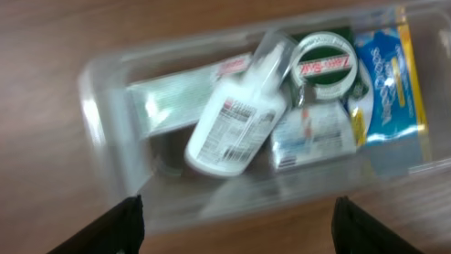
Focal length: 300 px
Input: Quick one: depth of the container near (x=189, y=198)? Round it.
Output: The depth is 12 inches.
Input: Lateral offset, tool tip to the container near (x=189, y=198)? Round it.
Output: 2 inches left, more or less.
Input: How much space is there between your fingertips and the white bottle near (x=246, y=105)? Round it.
Output: Around 7 inches, I'd say.
